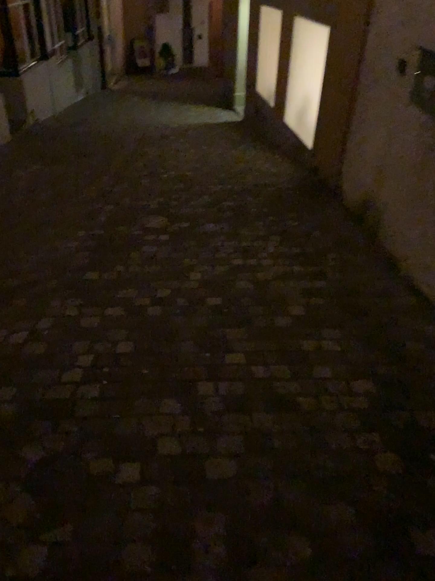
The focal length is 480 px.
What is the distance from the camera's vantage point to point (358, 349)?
7.11ft

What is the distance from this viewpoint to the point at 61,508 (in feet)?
4.60

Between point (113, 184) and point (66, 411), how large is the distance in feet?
9.93

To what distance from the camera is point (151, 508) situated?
4.65ft

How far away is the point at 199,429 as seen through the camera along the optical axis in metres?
1.71

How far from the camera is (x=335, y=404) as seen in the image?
6.04ft

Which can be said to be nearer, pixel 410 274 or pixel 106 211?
pixel 410 274

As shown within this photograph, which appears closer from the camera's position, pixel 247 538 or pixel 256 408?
pixel 247 538

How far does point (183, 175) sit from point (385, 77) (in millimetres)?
2181

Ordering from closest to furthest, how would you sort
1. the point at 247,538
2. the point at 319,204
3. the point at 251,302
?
the point at 247,538 → the point at 251,302 → the point at 319,204

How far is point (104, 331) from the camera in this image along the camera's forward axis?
226 centimetres

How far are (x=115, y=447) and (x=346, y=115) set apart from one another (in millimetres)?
3723

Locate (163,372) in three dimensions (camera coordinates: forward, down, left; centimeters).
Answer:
(200, 36, 22)

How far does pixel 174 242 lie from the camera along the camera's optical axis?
3.24 metres

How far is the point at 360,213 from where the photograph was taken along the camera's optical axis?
3516 mm

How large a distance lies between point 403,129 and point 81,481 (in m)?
2.50

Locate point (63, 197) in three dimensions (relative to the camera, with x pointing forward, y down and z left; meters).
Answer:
(3.99, -0.72, 1.27)

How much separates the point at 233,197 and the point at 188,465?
288 cm

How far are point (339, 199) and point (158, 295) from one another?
2.22m

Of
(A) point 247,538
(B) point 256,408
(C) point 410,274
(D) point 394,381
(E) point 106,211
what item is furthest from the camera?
(E) point 106,211

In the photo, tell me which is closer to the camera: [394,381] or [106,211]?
[394,381]

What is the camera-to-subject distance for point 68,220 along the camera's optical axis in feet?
11.7

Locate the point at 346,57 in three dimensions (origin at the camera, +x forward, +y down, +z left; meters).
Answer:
(4.13, -1.95, -1.12)
